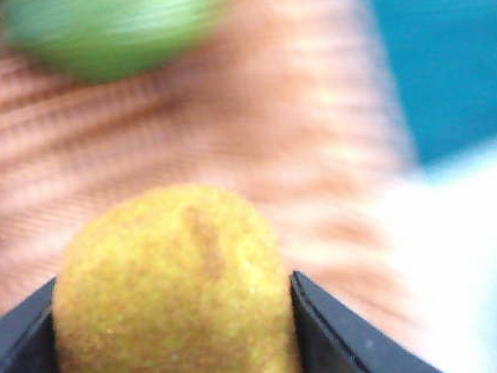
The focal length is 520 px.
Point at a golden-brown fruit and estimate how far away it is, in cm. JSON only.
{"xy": [175, 329], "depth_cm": 9.3}
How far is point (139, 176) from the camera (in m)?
0.221
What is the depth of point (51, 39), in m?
0.178
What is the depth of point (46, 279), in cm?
21.6
